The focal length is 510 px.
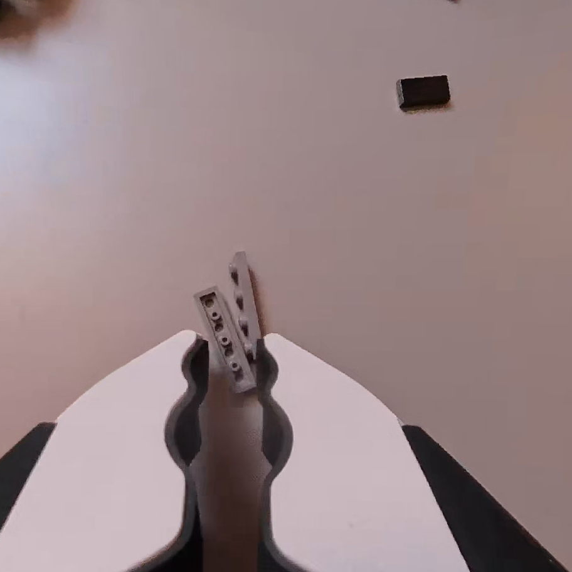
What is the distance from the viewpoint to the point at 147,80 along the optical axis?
166 millimetres

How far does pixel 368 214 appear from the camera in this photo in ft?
0.558

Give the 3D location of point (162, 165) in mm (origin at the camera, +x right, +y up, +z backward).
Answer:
(-39, 35, -161)

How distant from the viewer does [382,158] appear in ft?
0.575

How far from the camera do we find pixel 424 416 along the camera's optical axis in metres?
0.159

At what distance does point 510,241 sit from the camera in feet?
0.581

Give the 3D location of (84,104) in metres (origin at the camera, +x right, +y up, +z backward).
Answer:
(-0.062, 0.053, -0.161)

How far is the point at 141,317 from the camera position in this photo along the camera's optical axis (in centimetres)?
14.9

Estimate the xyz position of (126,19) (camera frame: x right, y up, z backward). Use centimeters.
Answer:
(-5.1, 8.0, -17.0)

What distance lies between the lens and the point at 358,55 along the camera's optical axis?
0.595 feet

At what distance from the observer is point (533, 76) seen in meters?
0.191

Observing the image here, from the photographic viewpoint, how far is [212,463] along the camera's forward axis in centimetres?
14.3
